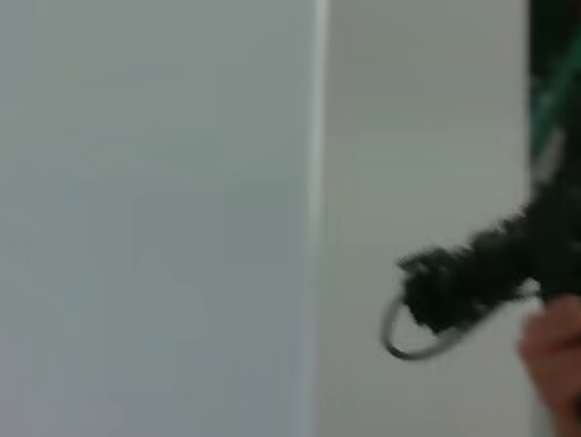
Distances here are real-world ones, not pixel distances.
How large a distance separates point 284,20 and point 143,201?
0.16 metres

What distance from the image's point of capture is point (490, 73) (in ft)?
6.84

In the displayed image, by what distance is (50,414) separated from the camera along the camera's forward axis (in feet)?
2.65

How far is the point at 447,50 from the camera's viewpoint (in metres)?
2.09

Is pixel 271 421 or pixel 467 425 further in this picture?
pixel 467 425

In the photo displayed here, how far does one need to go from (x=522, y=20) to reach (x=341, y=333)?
23.17 inches

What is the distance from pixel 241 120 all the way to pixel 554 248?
25.6cm

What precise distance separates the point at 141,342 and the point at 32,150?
0.15m

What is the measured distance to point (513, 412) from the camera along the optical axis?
1.96 meters

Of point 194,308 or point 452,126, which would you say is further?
point 452,126

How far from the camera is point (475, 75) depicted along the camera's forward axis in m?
2.08

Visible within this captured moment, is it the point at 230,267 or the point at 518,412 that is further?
the point at 518,412

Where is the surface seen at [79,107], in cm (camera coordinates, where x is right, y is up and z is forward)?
(-14.2, 7.5, 86.8)

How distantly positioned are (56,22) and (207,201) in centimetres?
16.8

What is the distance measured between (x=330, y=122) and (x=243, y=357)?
126.3 centimetres

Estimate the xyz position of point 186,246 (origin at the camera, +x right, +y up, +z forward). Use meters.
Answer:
(-0.068, -0.018, 0.842)

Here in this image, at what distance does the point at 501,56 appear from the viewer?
2.09 meters

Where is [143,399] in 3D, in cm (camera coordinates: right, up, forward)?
(-9.2, -11.4, 81.3)

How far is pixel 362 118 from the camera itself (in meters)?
2.06

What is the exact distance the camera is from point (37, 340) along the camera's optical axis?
82.1 cm

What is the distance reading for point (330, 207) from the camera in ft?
6.65
